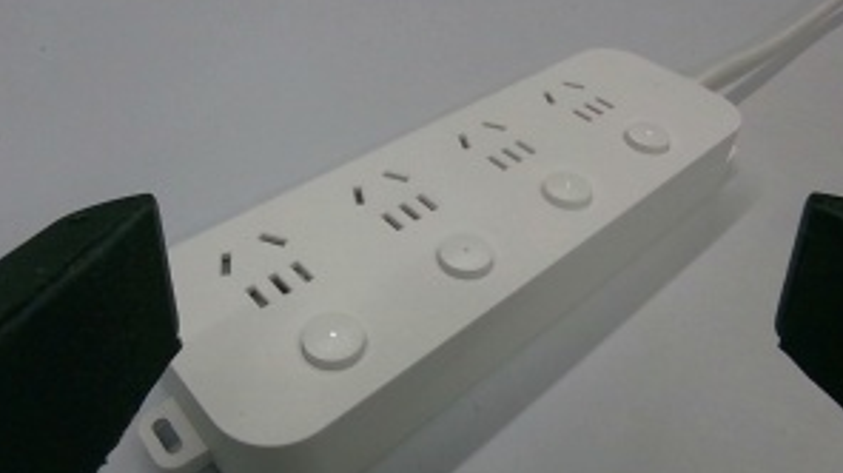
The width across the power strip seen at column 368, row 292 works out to seven centimetres.
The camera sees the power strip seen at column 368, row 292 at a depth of fifteen centimetres.
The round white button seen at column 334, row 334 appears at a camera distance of fourteen centimetres.
